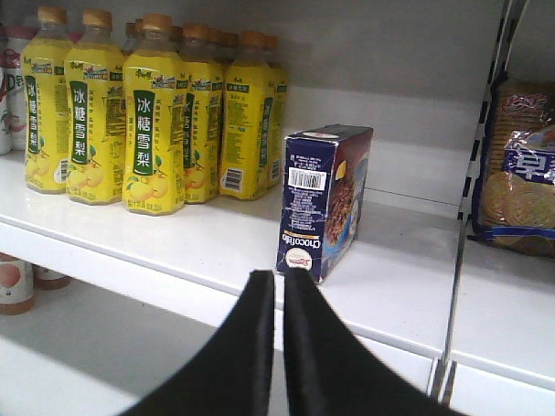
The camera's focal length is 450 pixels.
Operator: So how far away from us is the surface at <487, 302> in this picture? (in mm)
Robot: Somewhere near 378 millimetres.
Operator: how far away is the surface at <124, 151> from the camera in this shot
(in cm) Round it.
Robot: Close to 54 centimetres.
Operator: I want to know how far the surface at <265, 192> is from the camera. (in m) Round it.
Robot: Estimated at 0.63 metres.
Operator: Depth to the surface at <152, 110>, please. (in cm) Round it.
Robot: It's about 47 centimetres away.
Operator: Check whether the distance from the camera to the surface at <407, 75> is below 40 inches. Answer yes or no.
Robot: yes
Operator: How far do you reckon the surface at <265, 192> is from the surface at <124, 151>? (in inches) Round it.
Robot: Approximately 8 inches.
